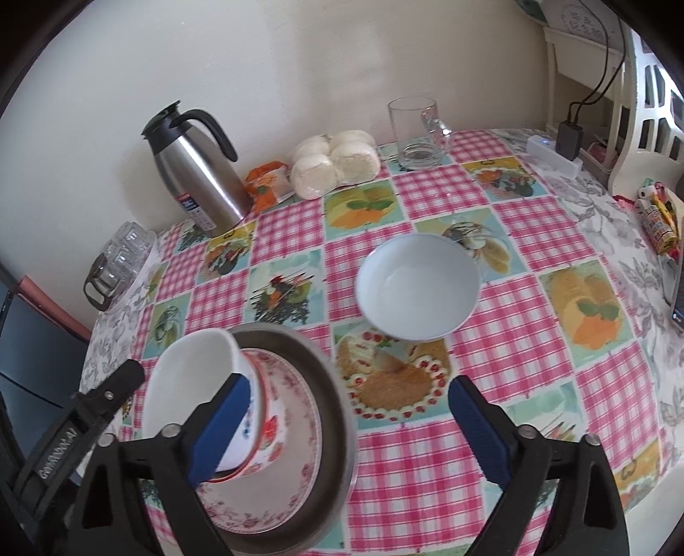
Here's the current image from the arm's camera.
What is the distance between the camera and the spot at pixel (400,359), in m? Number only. 0.252
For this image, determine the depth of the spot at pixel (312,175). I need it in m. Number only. 0.382
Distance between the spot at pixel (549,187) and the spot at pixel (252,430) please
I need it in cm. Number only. 49.5
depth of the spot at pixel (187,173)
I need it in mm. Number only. 354
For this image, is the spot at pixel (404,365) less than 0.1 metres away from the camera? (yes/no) No
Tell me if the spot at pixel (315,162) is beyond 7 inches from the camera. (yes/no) Yes
